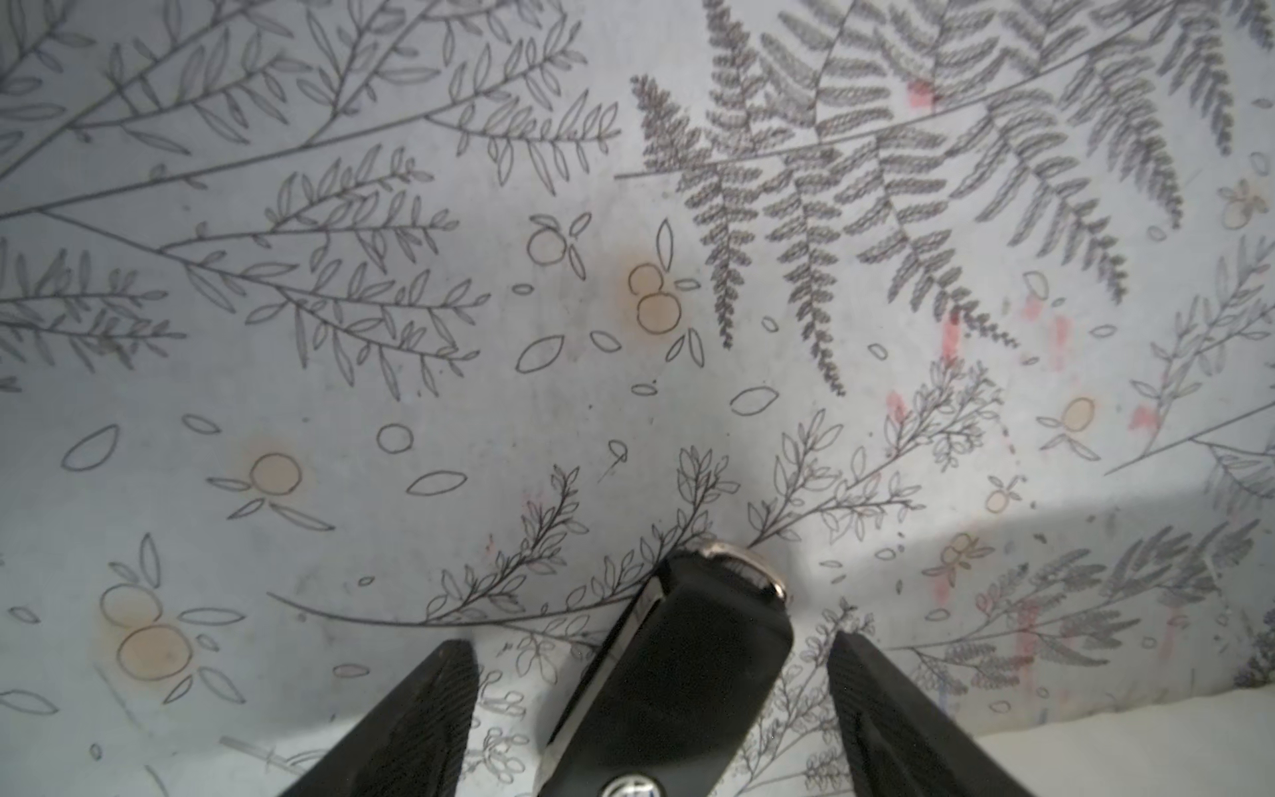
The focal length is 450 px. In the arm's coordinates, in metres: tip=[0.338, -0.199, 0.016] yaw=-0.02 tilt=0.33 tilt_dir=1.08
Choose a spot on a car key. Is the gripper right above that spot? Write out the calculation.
Car key: pixel (696, 621)
Going straight down, the gripper lands at: (645, 654)
Error right in the picture ≈ 0.009 m
Error up in the picture ≈ 0.011 m
Picture right, in the arm's axes = (cos(yaw), sin(yaw)) = (cos(-0.02), sin(-0.02)) = (1.000, -0.020)
Picture up, in the arm's axes = (-sin(yaw), cos(yaw)) = (0.020, 1.000)
Move = error right · picture right + error up · picture up = 0.009 · (1.000, -0.020) + 0.011 · (0.020, 1.000) = (0.009, 0.011) m
Target = tip + move = (0.338, -0.199) + (0.009, 0.011) = (0.347, -0.188) m
Distance to move = √(0.009² + 0.011²) = 0.014 m
Lined up (within 0.02 m)? 0.014 < 0.02, so yes
